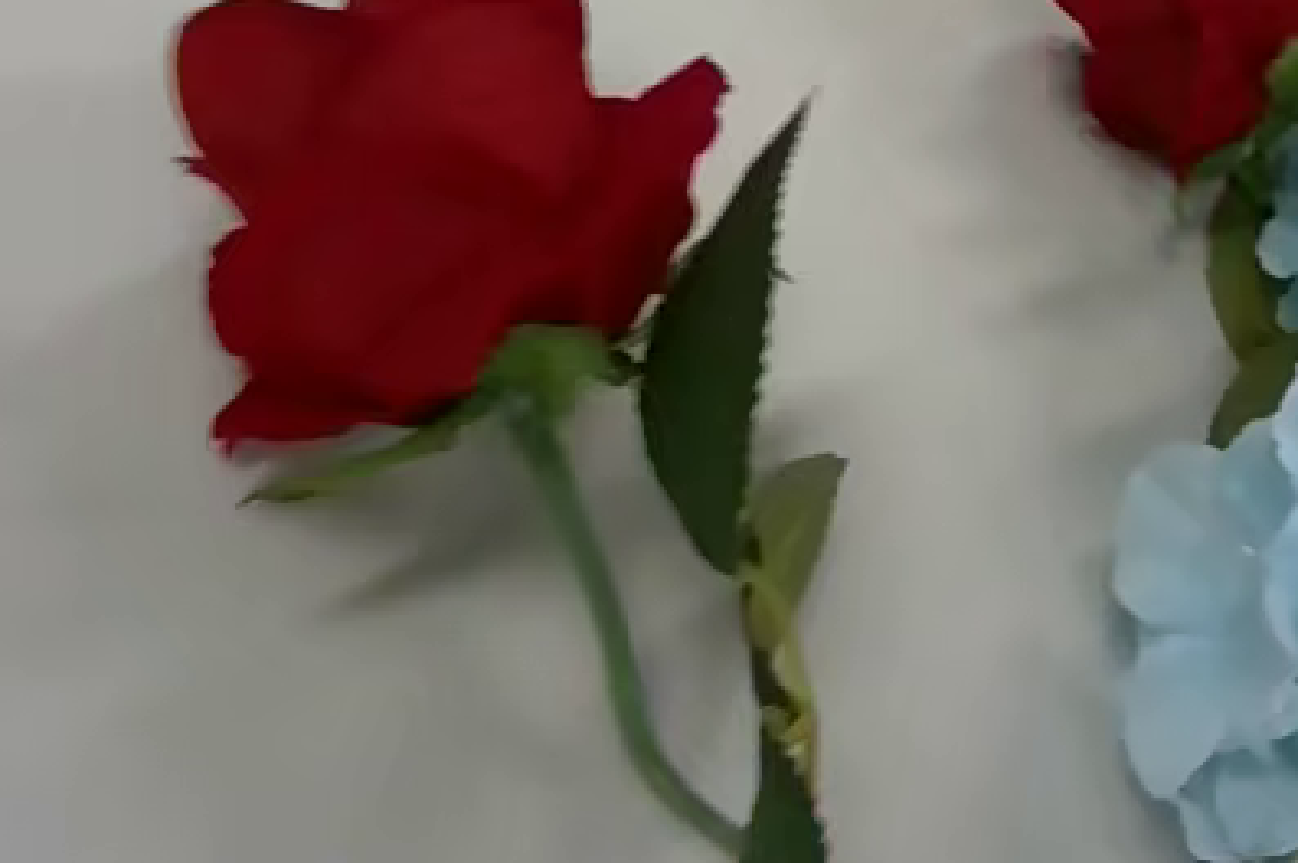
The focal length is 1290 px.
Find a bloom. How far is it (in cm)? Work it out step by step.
Position in the image: (390, 191)
Opposite edges: (248, 221), (690, 174)
Span in pixels = √((690 − 248)² + (221 − 174)²) = 444 px
Real span ≈ 6.5 cm
Depth = focal length × real span / span in pixels = 1290 × 6.5 / 444 = 18.9 cm
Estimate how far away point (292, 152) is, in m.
0.181
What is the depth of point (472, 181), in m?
0.182
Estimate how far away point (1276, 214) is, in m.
0.312
